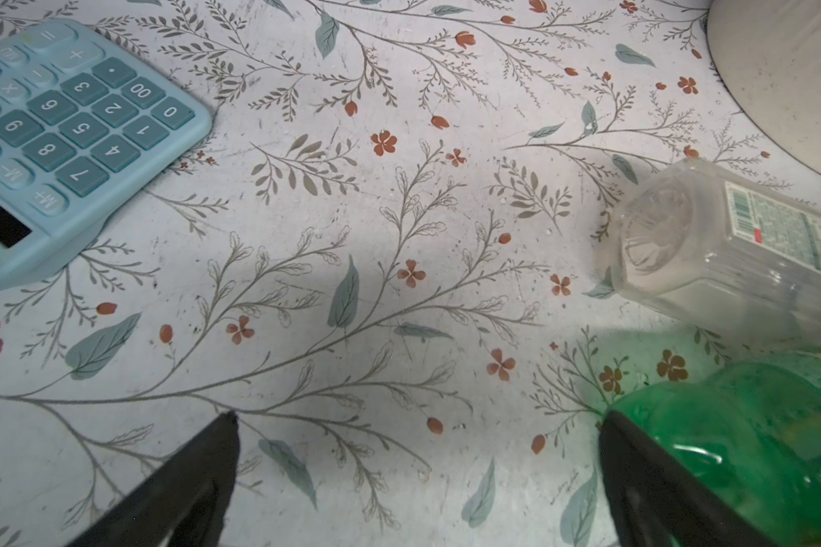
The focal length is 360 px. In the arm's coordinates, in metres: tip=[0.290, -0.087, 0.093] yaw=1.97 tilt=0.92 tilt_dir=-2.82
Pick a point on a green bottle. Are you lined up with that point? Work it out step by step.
Green bottle: pixel (803, 432)
Spot straight below the gripper: (395, 427)
Offset right in the image ≈ 0.143 m
Offset up in the image ≈ -0.002 m
Image right, in the arm's axes = (cos(yaw), sin(yaw)) = (cos(1.97), sin(1.97)) = (-0.389, 0.921)
Image up, in the arm's axes = (-sin(yaw), cos(yaw)) = (-0.921, -0.389)
Move = offset right × image right + offset up × image up = 0.143 × (-0.389, 0.921) + (-0.002) × (-0.921, -0.389) = (-0.054, 0.132) m
Target = tip + move = (0.290, -0.087) + (-0.054, 0.132) = (0.236, 0.045) m
Distance to move = √((-0.054)² + 0.132²) = 0.143 m
Lined up (within 0.02 m)? 0.143 ≥ 0.02, so no
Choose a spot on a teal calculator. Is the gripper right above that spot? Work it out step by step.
Teal calculator: pixel (41, 128)
Spot straight below the gripper: (395, 427)
Offset right in the image ≈ -0.177 m
Offset up in the image ≈ 0.124 m
Image right, in the arm's axes = (cos(yaw), sin(yaw)) = (cos(1.97), sin(1.97)) = (-0.389, 0.921)
Image up, in the arm's axes = (-sin(yaw), cos(yaw)) = (-0.921, -0.389)
Move = offset right × image right + offset up × image up = -0.177 × (-0.389, 0.921) + 0.124 × (-0.921, -0.389) = (-0.045, -0.211) m
Target = tip + move = (0.290, -0.087) + (-0.045, -0.211) = (0.245, -0.298) m
Distance to move = √((-0.045)² + (-0.211)²) = 0.216 m
Lined up (within 0.02 m)? 0.216 ≥ 0.02, so no
